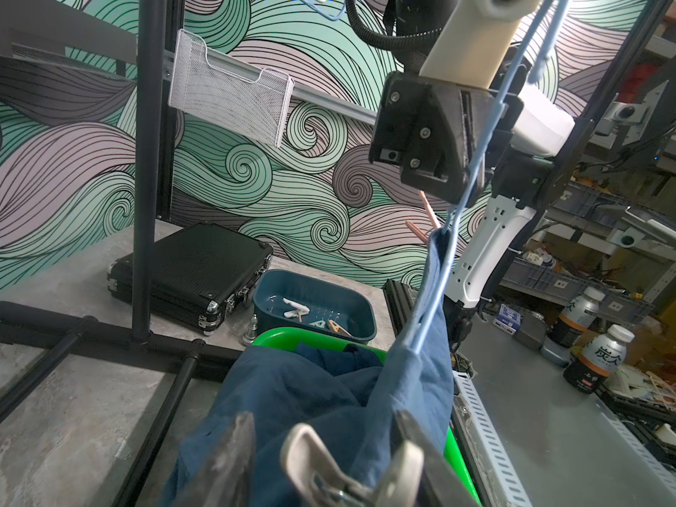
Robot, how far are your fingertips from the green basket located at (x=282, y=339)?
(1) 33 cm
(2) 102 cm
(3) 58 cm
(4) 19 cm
(1)
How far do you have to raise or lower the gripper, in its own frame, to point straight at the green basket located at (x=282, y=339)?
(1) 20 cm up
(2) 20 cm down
(2)
